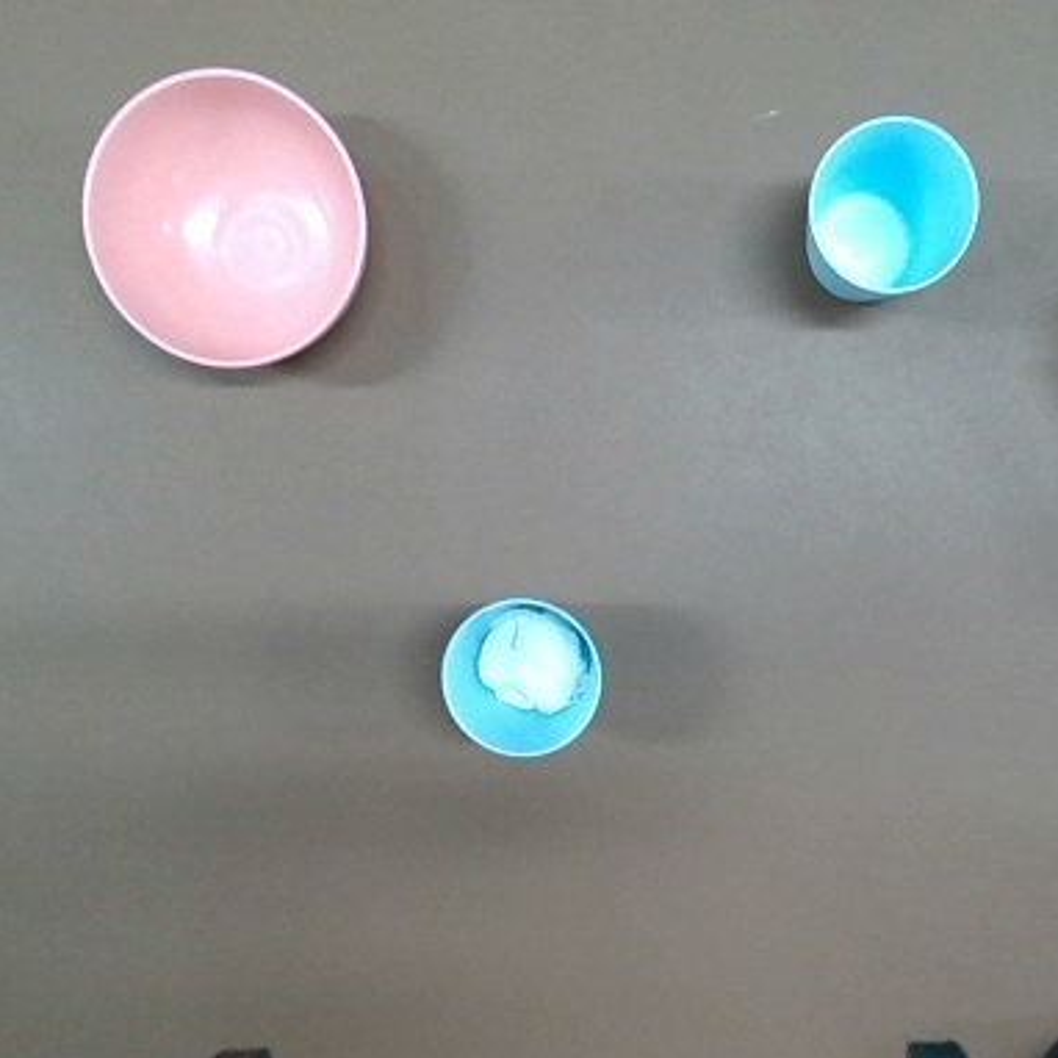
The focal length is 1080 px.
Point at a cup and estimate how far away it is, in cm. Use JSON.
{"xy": [895, 186], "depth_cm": 53.9}
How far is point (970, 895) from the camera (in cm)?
62.0
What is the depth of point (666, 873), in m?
0.62
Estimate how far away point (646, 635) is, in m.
0.59
